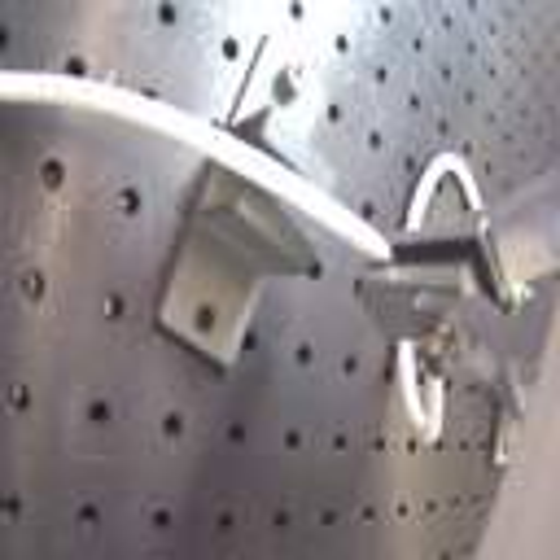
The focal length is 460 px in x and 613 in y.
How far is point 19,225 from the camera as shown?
0.380 feet

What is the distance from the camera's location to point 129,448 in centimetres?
13.6

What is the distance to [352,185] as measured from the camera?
191 mm

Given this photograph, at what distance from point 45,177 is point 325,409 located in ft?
0.41

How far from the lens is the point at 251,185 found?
0.13m

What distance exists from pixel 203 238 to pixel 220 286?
0.53 inches

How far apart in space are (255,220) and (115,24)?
6.7 centimetres

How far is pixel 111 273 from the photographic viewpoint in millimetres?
133

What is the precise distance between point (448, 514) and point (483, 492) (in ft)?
0.14

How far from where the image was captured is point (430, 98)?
22.5 centimetres

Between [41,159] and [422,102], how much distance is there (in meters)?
0.18

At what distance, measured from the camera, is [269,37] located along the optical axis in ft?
0.53

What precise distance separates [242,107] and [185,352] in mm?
66

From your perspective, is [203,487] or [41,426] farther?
[203,487]

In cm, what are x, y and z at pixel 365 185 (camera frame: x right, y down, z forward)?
(3.5, -3.2, 19.6)

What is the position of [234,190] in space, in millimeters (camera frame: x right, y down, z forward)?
(-14, -20, 130)

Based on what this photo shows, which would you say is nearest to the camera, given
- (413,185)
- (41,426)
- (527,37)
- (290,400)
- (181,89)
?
(41,426)

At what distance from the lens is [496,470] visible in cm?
27.6

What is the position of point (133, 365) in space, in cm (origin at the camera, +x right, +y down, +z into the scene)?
(-4.7, 1.9, 13.7)

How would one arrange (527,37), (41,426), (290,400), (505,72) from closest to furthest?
(41,426) < (290,400) < (505,72) < (527,37)

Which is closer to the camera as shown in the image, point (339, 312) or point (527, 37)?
point (339, 312)

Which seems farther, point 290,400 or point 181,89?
point 290,400

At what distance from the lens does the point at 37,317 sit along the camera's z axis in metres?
0.12
